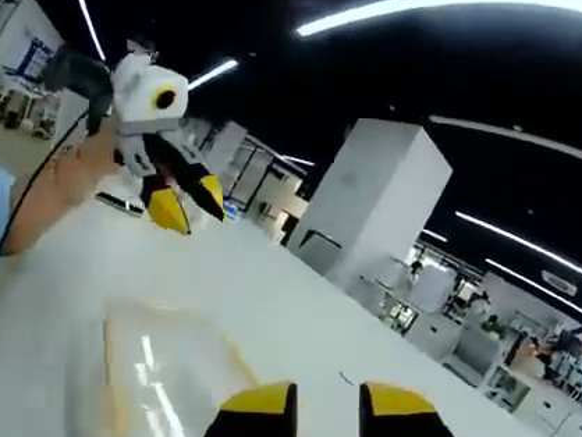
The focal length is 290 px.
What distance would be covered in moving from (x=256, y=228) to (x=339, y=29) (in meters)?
2.29

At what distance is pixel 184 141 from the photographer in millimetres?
318

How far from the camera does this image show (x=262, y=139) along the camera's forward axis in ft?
19.63

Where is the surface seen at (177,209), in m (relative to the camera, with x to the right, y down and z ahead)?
(-0.107, -0.011, 0.262)

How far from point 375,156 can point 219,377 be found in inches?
136.14

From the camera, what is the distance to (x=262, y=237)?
173.4cm

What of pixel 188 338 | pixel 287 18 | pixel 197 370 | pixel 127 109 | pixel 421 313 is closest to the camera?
pixel 127 109

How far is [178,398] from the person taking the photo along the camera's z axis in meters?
0.26

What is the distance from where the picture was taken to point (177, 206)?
10.37 inches

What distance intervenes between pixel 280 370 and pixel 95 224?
0.53 meters

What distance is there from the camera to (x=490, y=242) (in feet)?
14.65

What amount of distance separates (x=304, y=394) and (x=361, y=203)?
119.98 inches

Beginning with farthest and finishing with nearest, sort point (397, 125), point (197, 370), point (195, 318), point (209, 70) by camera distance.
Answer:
1. point (209, 70)
2. point (397, 125)
3. point (195, 318)
4. point (197, 370)

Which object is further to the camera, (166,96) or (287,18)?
(287,18)

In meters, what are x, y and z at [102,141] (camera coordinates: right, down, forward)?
(-0.217, -0.094, 0.277)

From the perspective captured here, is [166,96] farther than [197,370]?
No

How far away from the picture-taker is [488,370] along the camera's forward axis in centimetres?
149.4

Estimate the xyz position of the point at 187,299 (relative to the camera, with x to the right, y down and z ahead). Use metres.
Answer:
(-0.196, 0.145, 0.507)

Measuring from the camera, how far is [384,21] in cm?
216.9

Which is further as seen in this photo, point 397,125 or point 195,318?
point 397,125

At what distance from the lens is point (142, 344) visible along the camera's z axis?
1.036 ft

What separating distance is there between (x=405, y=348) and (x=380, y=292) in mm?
2532

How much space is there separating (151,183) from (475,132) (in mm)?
3413
